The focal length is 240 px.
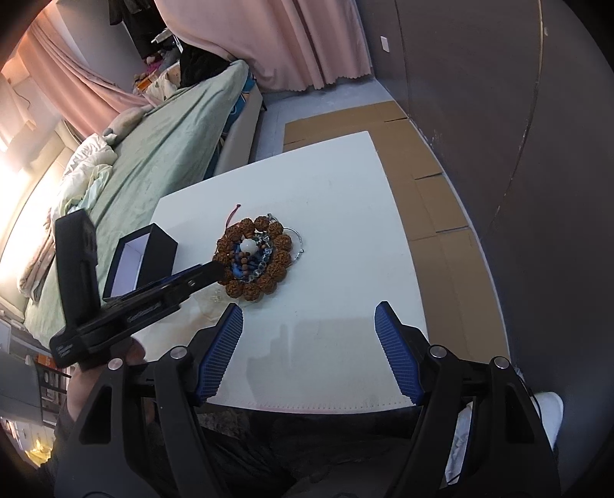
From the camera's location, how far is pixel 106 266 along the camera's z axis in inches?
15.69

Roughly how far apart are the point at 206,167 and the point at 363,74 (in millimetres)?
1355

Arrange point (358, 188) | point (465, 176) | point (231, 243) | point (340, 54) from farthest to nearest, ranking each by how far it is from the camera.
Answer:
point (340, 54)
point (465, 176)
point (358, 188)
point (231, 243)

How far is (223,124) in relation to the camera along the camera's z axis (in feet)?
2.68

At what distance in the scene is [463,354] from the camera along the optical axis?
0.48 m

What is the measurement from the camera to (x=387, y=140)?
3.189 feet

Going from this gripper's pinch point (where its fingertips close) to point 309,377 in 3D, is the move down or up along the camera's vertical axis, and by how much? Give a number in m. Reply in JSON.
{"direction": "down", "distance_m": 0.082}

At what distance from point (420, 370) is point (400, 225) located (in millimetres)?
195

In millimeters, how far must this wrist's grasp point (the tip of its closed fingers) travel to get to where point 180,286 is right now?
101

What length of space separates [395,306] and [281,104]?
174.6 cm

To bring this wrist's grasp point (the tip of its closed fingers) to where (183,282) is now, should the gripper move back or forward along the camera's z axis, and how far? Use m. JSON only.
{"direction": "forward", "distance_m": 0.034}

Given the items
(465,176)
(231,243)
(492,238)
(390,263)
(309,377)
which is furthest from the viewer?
(465,176)

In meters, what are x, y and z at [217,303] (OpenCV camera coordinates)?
(-0.107, 0.069, 0.261)

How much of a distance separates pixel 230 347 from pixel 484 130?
695 mm

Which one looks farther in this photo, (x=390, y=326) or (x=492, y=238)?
(x=492, y=238)

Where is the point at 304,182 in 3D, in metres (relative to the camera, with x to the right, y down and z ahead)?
(-0.004, -0.088, 0.320)

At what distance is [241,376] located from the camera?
204 millimetres

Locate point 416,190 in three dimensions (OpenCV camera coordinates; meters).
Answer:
(0.403, -0.203, 0.786)

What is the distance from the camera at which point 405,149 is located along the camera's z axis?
91.1 centimetres

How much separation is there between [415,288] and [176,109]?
131.5 centimetres

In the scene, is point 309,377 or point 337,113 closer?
point 309,377

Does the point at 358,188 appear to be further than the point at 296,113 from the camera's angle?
No

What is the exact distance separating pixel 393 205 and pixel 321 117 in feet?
4.01

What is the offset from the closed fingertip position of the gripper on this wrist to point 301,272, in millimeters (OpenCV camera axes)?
(-7, -8, 121)

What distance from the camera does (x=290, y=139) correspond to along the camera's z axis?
120.2cm

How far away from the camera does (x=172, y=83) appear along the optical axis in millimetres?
1282

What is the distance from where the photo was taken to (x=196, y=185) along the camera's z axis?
415 millimetres
